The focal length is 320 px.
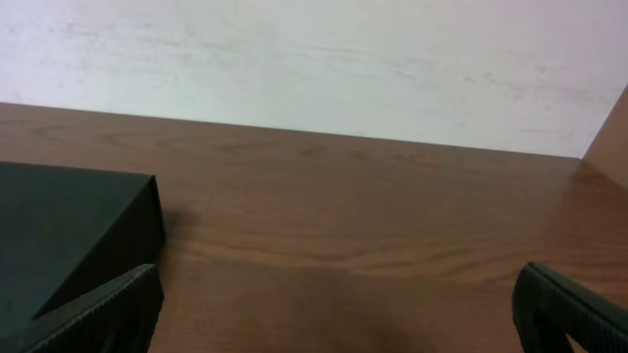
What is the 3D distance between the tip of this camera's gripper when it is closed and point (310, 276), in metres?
0.229

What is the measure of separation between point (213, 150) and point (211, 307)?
0.297 metres

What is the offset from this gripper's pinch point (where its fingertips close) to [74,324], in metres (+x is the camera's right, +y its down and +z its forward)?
(-0.047, -0.005, -0.032)

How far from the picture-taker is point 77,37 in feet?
1.792

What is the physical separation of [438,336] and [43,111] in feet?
2.378

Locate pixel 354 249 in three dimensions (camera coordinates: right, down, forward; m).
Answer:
(0.049, 0.083, 0.353)

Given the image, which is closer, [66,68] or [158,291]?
[158,291]

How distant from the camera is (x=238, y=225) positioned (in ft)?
1.209

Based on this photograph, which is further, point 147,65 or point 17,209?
point 147,65

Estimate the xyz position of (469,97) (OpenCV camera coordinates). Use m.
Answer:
(0.295, -0.144, 0.589)

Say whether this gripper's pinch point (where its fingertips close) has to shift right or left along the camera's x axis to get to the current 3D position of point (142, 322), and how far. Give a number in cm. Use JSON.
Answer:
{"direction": "left", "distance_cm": 4.6}

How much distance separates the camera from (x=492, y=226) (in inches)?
16.38

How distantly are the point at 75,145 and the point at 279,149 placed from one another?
1.036ft

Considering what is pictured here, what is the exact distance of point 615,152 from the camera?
587mm

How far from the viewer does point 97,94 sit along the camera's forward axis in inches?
23.42

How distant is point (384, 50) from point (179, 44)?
1.164 feet

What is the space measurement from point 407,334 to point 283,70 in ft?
1.505

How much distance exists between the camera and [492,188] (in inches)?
19.76

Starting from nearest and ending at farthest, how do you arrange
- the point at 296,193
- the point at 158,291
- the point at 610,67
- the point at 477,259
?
the point at 158,291
the point at 477,259
the point at 296,193
the point at 610,67

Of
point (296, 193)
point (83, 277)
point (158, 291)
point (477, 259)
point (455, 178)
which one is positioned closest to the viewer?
point (158, 291)

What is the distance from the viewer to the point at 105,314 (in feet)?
0.235

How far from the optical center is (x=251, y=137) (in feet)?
1.879

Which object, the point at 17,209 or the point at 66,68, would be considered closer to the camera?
the point at 17,209

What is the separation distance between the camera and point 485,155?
0.615 m

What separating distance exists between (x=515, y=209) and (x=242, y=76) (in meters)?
0.491

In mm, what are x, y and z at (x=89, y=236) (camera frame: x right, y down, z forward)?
(-151, 42, 215)

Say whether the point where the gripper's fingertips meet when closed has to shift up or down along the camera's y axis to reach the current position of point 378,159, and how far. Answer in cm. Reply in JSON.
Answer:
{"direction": "up", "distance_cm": 6.2}
